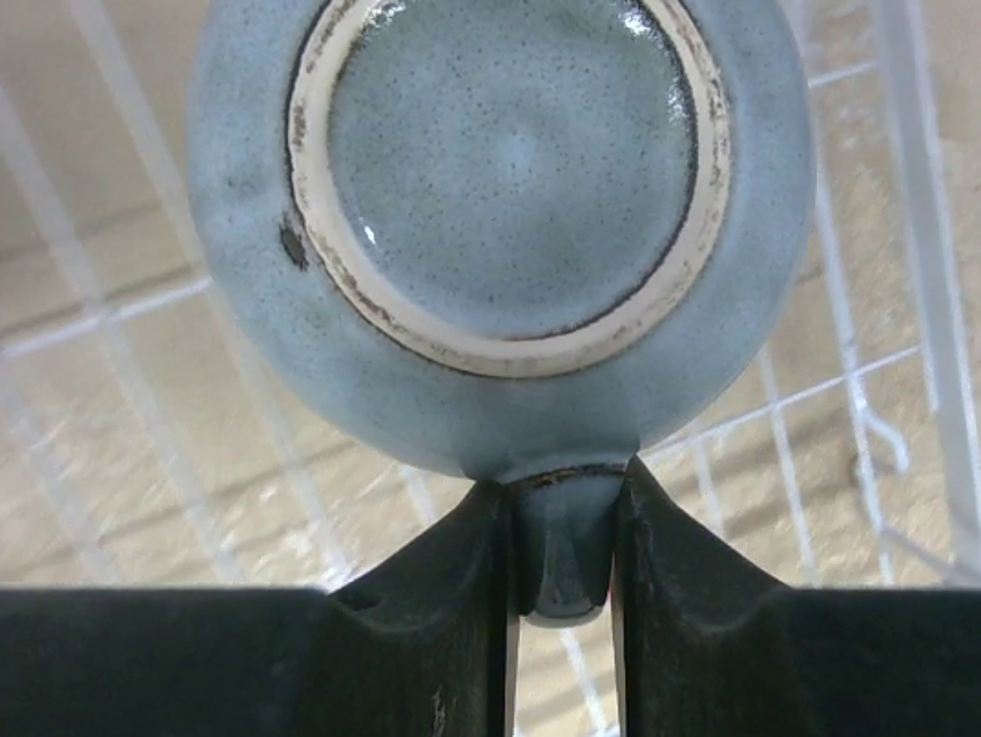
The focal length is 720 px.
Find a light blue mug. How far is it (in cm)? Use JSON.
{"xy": [500, 176], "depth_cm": 10.6}
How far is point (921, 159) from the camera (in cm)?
25.6
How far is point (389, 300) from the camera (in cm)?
10.9
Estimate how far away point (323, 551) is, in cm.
23.7
